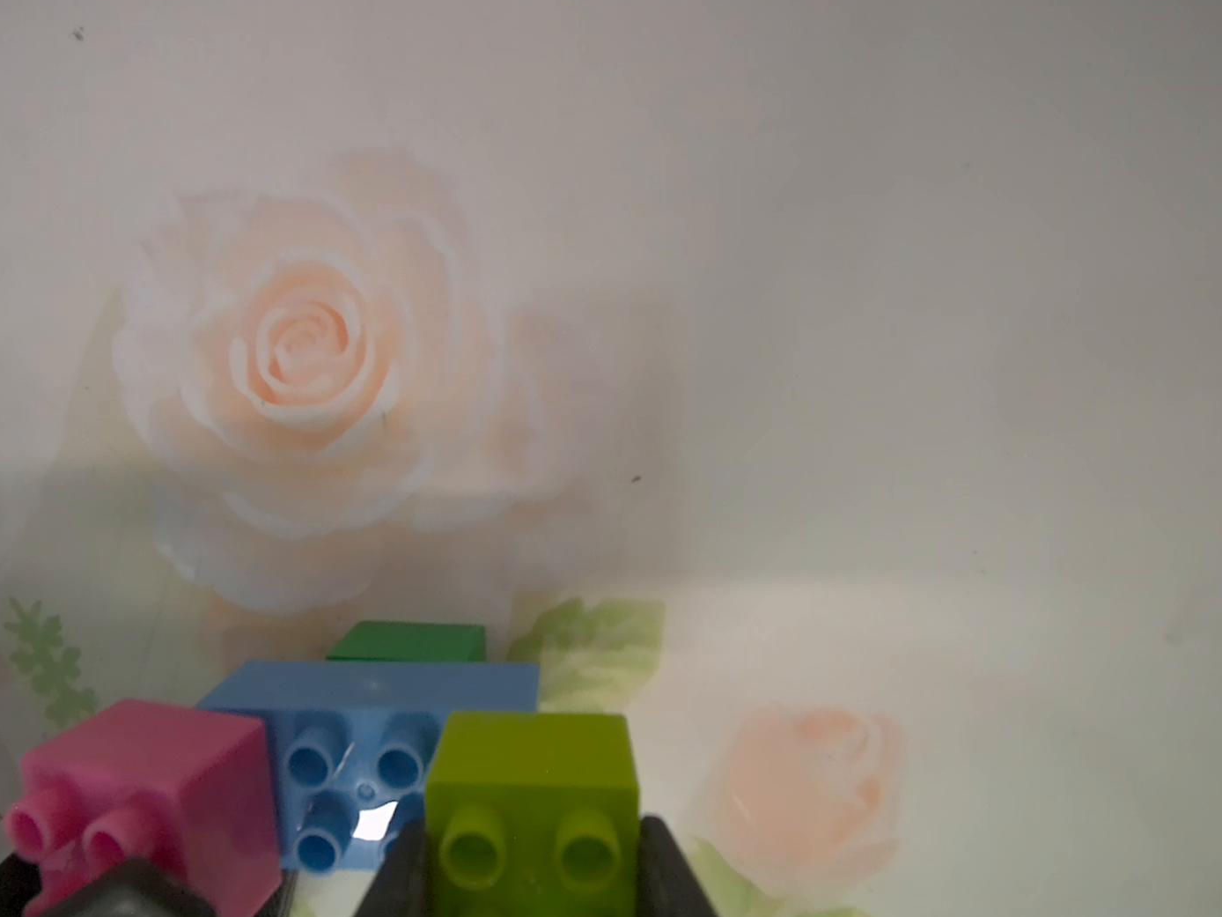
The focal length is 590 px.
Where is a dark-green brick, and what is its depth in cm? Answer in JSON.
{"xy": [408, 644], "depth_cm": 14.0}
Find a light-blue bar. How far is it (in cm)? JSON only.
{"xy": [362, 710], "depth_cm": 11.7}
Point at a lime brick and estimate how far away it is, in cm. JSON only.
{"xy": [536, 830], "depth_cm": 8.4}
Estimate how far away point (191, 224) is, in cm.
14.0
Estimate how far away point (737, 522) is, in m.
0.134
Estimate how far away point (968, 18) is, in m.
0.112
